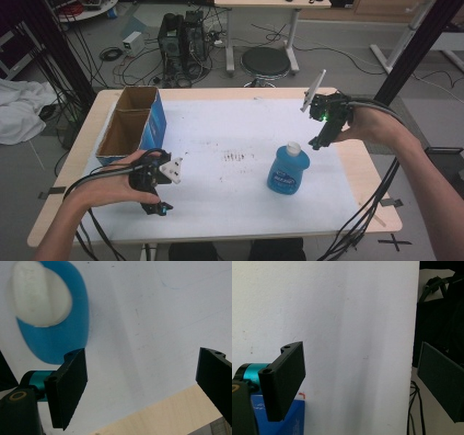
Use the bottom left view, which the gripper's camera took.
- What distance separates pixel (x=96, y=339) from the camera?
- Roughly 286 millimetres
- If you measured straight from pixel (x=96, y=339) to pixel (x=154, y=357) with a ruler, what would you get?
- Roughly 117 millimetres
- Find the depth of pixel (x=146, y=398).
- Roughly 313 millimetres
- Any idea how far pixel (x=59, y=419) is from pixel (x=143, y=306)?
- Roughly 255 millimetres
- How much distance lies between pixel (x=146, y=398) and pixel (x=193, y=340), point to point?
- Roughly 153 millimetres
